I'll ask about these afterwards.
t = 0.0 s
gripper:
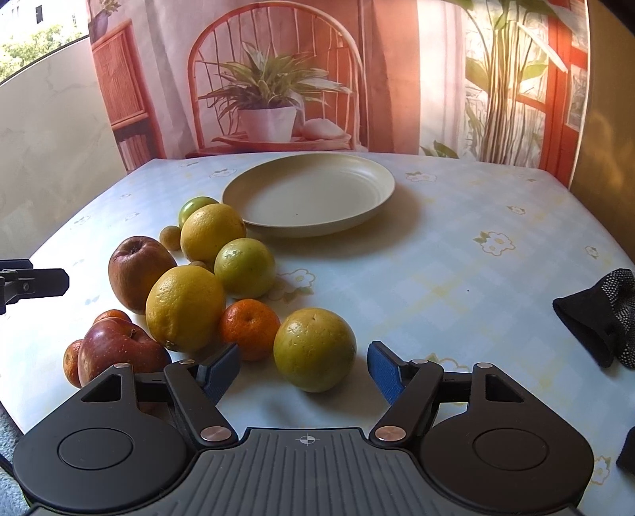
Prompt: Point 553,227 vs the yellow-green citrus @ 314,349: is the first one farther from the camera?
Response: Yep.

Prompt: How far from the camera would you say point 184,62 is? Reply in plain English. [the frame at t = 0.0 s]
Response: Around 51.3 centimeters.

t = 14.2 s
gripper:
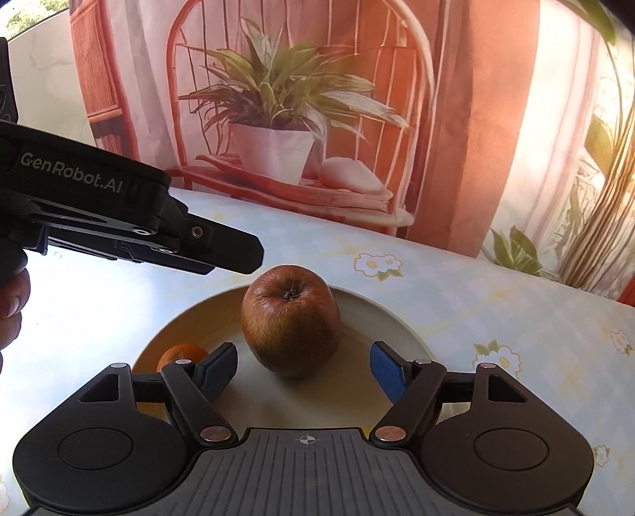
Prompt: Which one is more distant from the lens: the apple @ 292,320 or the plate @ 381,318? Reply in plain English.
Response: That's the plate.

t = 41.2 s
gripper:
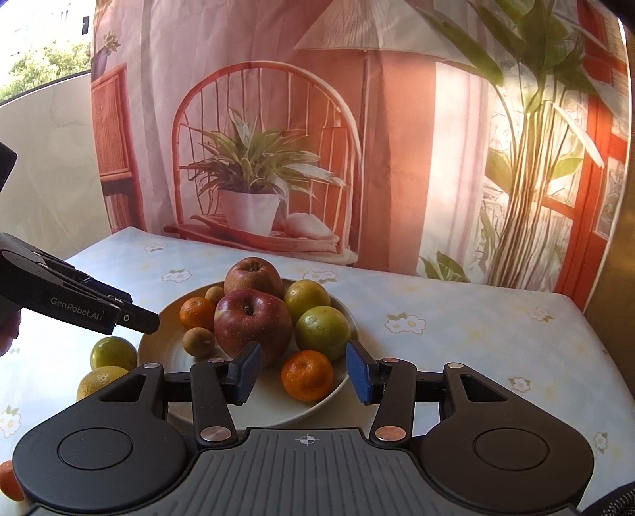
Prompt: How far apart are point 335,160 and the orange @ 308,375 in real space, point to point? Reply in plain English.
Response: ~36.9 centimeters

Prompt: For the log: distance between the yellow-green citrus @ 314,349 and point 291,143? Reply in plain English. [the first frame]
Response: Around 56.4 centimeters.

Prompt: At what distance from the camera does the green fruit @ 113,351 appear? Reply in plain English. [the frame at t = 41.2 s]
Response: It's about 20.2 centimeters away.

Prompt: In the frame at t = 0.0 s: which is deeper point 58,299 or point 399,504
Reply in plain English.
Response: Looks like point 58,299.

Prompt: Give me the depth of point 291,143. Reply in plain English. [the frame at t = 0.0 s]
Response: Its depth is about 60.3 centimeters.

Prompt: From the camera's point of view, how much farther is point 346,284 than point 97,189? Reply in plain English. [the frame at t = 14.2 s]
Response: Approximately 18.4 centimeters.

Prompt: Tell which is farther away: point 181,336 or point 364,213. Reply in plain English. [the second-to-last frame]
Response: Point 364,213 lies farther out.

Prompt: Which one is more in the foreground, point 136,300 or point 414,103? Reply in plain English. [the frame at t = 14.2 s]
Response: Pretty sure it's point 136,300.

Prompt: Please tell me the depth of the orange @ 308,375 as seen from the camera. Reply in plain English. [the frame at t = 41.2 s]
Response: Close to 20.0 centimeters.

